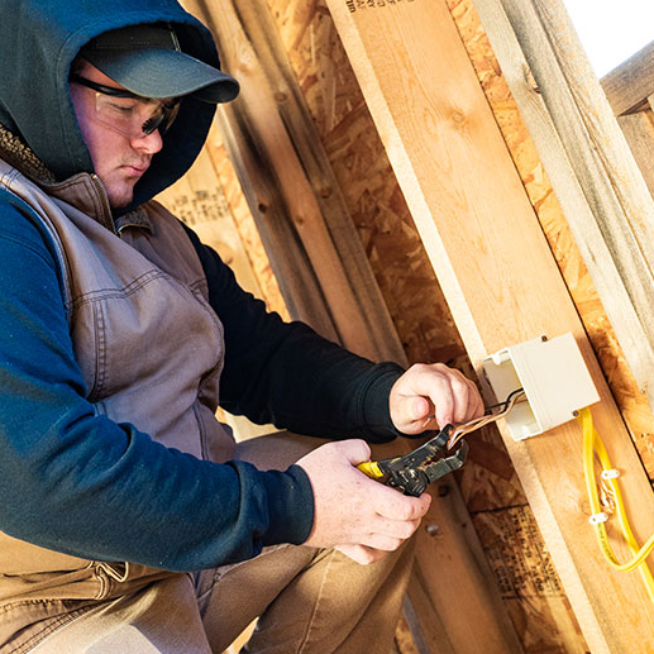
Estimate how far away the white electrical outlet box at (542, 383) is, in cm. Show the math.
Opposite edges: (497, 402), (586, 363)
Real size ≈ 15.1 cm
Apparent size = √((586 - 497)² + (402 - 363)²) = 97 px
Focal length ≈ 930 px
Distance from the camera = focal length × real size / apparent size = 930 × 15.1 / 97 = 144.8 cm
